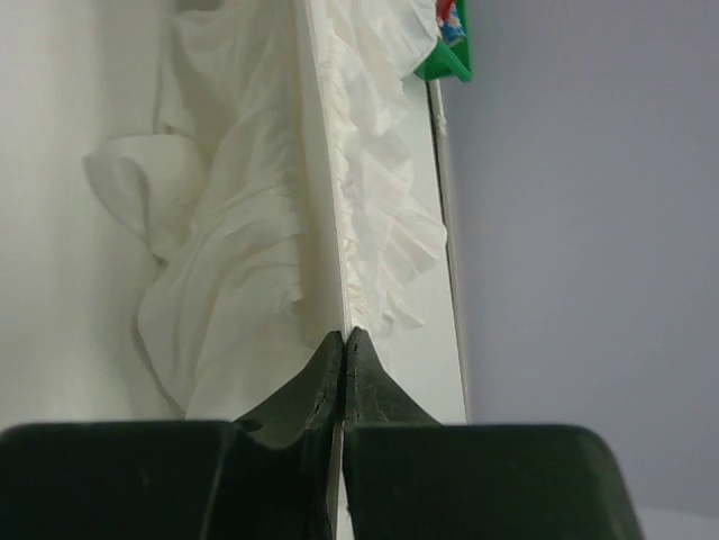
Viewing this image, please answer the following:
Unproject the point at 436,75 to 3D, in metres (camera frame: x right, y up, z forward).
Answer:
(0.102, 0.269, 0.604)

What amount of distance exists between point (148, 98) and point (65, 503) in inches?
9.10

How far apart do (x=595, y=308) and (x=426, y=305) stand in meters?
0.244

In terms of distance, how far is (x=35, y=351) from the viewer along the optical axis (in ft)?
0.540

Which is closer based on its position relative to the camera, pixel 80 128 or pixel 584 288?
pixel 80 128

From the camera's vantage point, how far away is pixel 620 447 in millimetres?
599

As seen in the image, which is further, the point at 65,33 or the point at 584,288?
the point at 584,288

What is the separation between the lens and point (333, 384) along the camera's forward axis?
0.092 metres

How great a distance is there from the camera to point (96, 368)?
0.184m

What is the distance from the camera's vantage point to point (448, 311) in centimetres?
61.8

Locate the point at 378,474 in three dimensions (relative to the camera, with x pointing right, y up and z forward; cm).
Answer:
(0.1, -1.4, 3.1)

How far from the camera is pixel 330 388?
8.9 cm

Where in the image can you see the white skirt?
(247, 225)

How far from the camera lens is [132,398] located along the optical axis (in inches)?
7.76

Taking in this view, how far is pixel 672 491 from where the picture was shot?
0.563 metres

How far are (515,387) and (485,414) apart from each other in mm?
67

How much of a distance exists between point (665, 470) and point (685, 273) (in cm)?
26.1

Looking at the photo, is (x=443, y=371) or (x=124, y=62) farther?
(x=443, y=371)
